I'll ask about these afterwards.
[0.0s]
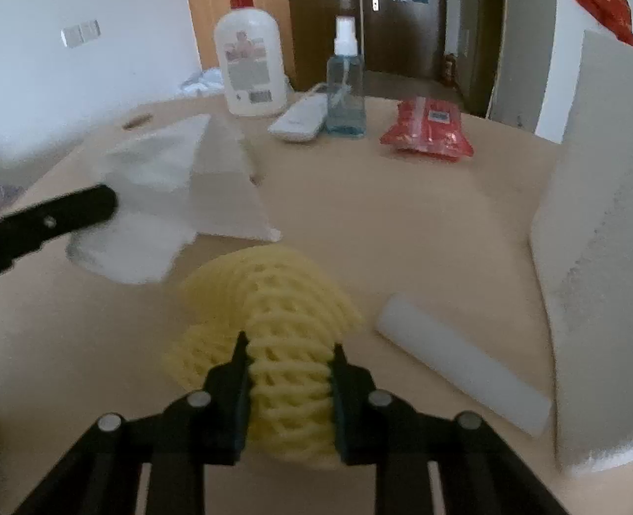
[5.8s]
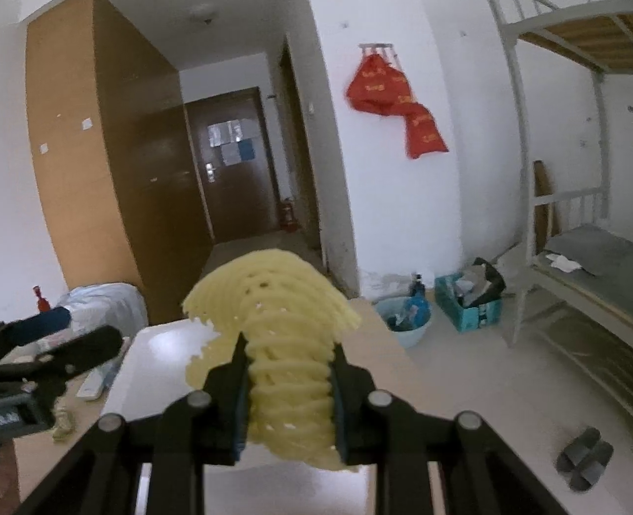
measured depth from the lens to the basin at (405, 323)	155 cm
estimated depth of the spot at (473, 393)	109 cm
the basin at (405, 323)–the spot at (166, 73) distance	337 cm
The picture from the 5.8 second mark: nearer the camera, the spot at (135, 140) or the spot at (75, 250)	The spot at (75, 250)
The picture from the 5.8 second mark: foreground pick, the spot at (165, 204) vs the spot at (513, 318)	The spot at (513, 318)
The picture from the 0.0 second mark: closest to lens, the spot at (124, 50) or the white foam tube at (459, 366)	The white foam tube at (459, 366)
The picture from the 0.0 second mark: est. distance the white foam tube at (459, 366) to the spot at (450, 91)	363 cm
